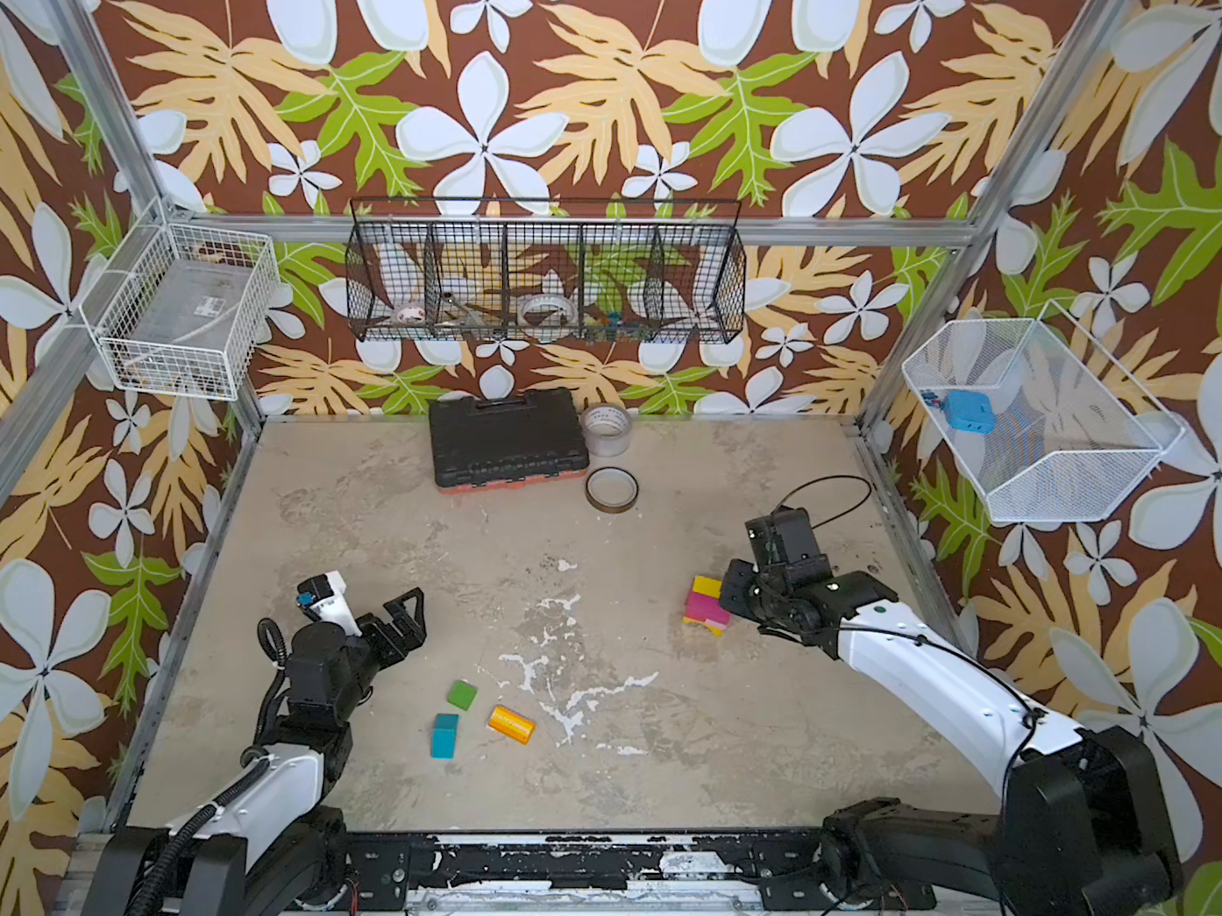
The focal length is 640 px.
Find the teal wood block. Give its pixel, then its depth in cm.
(444, 727), 86.6 cm
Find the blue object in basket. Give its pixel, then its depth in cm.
(973, 411), 87.2 cm
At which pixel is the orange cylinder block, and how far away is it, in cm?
(507, 722), 85.4 cm
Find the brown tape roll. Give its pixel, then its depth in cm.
(612, 490), 111.3 cm
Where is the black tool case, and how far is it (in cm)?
(474, 444), 113.7 cm
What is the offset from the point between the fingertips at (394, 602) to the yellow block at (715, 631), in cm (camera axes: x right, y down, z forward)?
45.6, 5.1, 5.1
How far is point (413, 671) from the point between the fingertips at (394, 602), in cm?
11.8
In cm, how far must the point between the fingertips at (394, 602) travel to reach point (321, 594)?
13.2
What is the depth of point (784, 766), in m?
0.835
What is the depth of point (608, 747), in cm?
85.4
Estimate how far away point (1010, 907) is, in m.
0.454
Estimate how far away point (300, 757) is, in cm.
61.3
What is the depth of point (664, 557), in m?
1.039
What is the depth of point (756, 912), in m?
0.741
